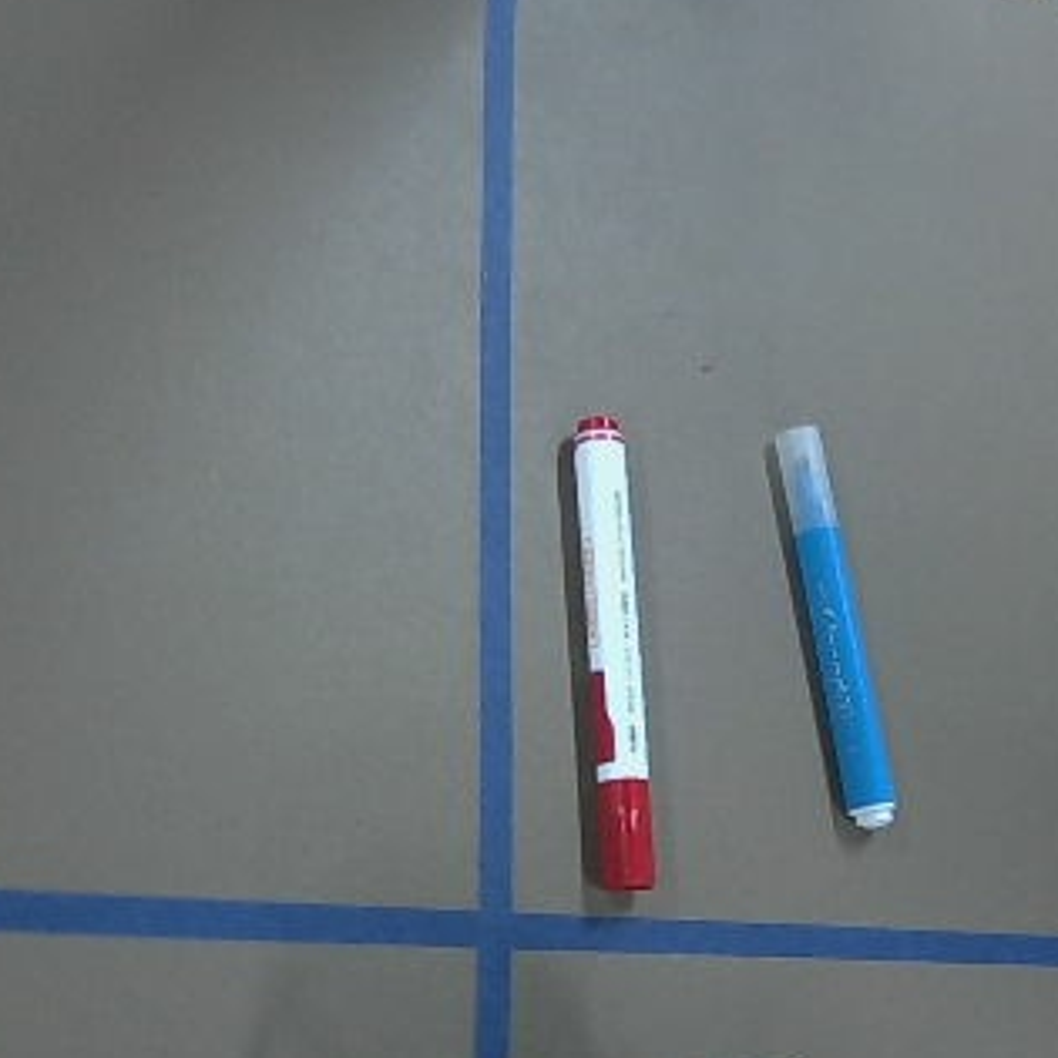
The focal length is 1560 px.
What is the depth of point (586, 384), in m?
0.490
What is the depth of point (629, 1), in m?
0.542
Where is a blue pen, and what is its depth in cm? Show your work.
Location: (827, 586)
Endpoints: (795, 427), (875, 829)
Size in pixels = √((875 - 795)² + (829 - 427)²) = 410 px
True size ≈ 13.4 cm
Distance from the camera = focal length · true size / size in pixels = 1560 · 13.4 / 410 = 51.0 cm
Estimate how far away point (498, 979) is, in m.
0.423
